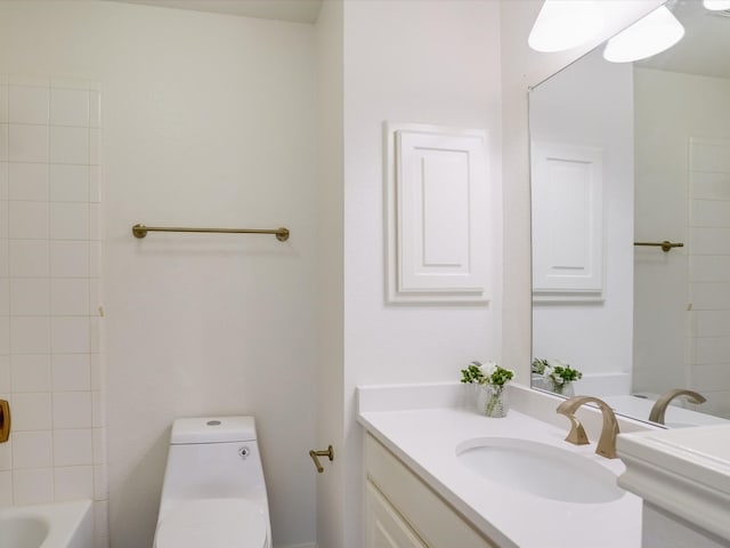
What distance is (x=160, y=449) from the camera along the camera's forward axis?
221cm

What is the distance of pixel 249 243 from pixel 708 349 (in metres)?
1.78

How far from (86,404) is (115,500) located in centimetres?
43

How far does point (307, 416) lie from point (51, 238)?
4.34 feet

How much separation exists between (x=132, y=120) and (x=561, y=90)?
172 cm

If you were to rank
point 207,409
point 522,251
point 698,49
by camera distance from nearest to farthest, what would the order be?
point 698,49 → point 522,251 → point 207,409

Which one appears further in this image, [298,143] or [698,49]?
[298,143]

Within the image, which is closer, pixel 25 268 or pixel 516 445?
pixel 516 445

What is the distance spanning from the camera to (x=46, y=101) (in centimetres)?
209

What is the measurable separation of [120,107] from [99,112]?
3.3 inches

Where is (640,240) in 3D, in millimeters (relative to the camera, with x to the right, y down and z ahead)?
(715, -87, 1331)

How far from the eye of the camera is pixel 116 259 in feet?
7.14

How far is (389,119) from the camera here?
6.06 ft

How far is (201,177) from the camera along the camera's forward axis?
228cm

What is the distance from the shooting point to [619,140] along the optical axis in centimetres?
141

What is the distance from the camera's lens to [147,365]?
2.21 m

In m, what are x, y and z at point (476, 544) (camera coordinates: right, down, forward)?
(0.22, 0.53, 1.01)

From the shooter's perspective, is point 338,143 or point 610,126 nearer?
point 610,126

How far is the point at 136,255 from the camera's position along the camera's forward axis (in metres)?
2.20

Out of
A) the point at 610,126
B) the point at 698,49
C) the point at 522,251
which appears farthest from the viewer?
the point at 522,251

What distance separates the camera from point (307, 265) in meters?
2.38

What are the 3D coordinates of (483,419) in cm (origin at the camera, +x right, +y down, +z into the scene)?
(39, 48, 170)

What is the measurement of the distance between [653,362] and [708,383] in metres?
0.16
